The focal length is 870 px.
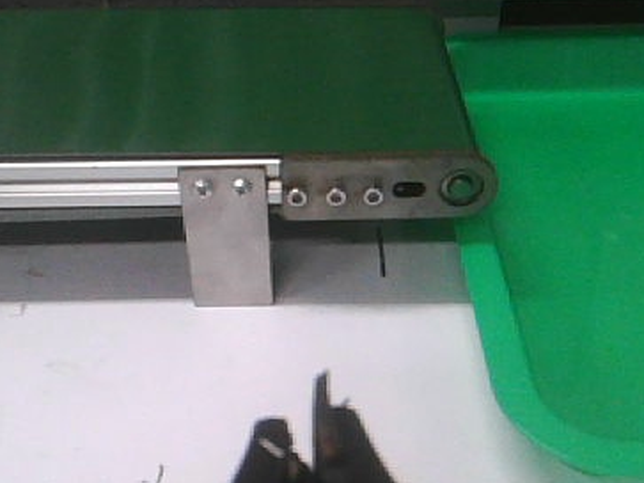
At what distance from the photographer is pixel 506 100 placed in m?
0.52

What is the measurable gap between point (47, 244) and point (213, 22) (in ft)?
0.44

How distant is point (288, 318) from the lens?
0.36 m

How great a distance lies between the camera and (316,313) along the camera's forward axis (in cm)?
36.0

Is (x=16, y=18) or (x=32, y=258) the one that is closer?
(x=32, y=258)

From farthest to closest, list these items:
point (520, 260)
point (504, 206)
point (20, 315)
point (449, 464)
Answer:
point (504, 206)
point (520, 260)
point (20, 315)
point (449, 464)

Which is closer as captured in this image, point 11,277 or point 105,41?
point 11,277

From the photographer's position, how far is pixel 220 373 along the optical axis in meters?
0.33

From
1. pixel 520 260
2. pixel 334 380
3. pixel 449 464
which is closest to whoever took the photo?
pixel 449 464

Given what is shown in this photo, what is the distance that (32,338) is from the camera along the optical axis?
349mm

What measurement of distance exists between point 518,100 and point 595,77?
0.150ft

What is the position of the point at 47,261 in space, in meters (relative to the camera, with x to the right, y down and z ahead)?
(-0.124, 0.009, 0.389)

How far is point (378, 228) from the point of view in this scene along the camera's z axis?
1.336 ft

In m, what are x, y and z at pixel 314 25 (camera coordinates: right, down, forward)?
(-0.004, -0.105, 0.425)

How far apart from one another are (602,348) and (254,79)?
0.595 feet

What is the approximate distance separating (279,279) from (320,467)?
0.927 feet

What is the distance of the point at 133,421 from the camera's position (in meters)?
0.31

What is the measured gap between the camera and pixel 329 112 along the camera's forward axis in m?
0.35

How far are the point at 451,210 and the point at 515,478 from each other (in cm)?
10.1

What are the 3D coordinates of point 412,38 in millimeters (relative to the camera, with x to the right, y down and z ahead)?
(42, -95, 412)

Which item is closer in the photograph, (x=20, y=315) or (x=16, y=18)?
(x=20, y=315)

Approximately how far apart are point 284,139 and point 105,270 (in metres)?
0.11

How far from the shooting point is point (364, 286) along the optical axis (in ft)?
1.23
